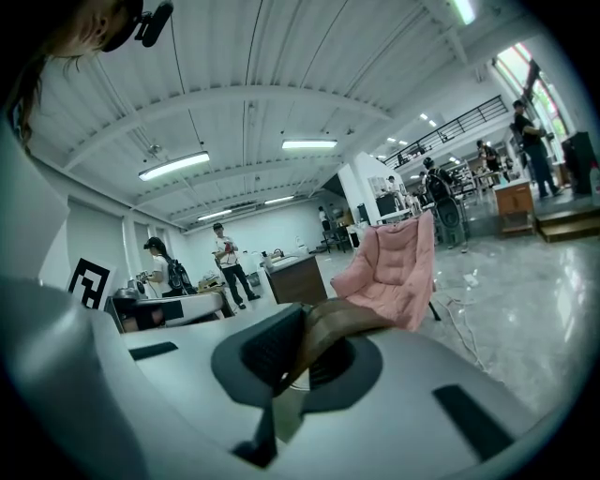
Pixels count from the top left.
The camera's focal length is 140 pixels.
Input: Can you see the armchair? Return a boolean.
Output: True
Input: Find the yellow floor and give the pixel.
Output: No yellow floor in this image.
